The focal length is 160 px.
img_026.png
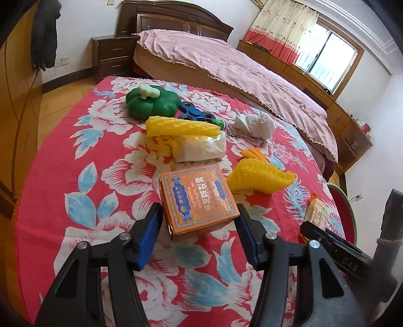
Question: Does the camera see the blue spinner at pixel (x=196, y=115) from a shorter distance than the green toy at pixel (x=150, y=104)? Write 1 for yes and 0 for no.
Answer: 0

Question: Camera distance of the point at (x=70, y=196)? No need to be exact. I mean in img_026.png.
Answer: Estimated at 12 cm.

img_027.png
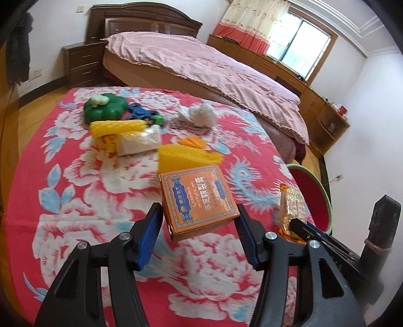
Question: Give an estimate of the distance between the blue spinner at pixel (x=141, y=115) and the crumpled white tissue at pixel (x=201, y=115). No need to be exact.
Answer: Roughly 12 cm.

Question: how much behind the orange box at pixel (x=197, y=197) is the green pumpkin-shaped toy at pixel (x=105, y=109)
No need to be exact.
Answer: 12 cm more distance.

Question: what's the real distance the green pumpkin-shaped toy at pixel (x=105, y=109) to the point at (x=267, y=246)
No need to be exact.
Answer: It comes to 29 cm.

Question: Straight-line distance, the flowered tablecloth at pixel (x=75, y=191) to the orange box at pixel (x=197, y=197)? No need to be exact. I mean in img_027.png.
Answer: It comes to 17 cm.

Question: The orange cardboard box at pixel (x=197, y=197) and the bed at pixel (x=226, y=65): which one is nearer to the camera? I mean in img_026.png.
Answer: The closer one is the orange cardboard box.

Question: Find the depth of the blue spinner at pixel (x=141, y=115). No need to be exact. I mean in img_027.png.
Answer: Roughly 27 cm from the viewpoint.

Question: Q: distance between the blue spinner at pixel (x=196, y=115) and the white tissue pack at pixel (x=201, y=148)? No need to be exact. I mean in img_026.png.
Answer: It comes to 10 cm.

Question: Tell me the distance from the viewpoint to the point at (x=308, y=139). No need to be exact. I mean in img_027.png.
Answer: Depth: 73 cm.

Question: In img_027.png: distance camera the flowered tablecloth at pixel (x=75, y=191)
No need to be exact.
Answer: Its depth is about 15 cm.

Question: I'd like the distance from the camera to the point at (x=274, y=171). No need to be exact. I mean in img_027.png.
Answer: 31 cm from the camera.

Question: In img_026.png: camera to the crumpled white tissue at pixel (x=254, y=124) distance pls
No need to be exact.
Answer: 26 cm from the camera.

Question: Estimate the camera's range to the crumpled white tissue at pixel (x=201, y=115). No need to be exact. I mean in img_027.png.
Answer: Estimated at 29 cm.

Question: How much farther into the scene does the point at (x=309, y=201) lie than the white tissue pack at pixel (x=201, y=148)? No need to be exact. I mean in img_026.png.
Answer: Depth difference is 4 cm.

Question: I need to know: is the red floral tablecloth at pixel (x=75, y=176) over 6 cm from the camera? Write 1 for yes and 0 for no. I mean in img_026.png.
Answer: 1

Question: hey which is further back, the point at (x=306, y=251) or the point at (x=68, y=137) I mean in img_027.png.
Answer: The point at (x=68, y=137).

